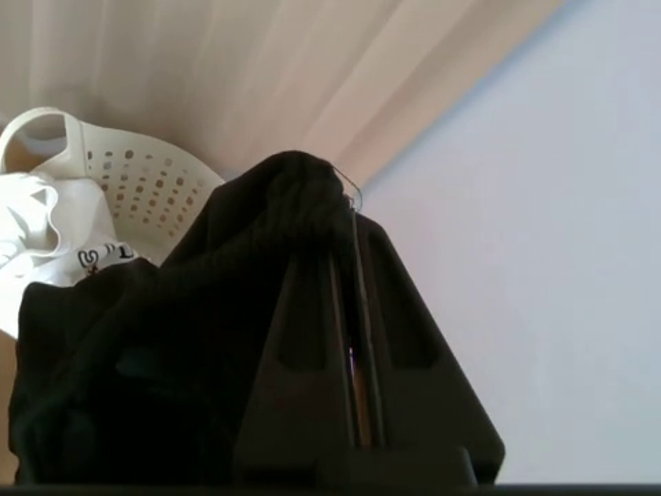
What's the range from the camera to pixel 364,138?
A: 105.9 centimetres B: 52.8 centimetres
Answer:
A: 105.9 centimetres
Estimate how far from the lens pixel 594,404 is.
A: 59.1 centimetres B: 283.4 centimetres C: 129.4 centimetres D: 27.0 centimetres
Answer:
A: 59.1 centimetres
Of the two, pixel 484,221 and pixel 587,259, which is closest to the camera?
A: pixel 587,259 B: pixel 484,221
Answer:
A: pixel 587,259
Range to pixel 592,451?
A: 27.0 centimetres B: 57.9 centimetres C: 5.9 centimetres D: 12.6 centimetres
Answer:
B: 57.9 centimetres
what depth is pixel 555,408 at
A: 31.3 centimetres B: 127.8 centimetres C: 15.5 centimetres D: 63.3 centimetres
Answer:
D: 63.3 centimetres
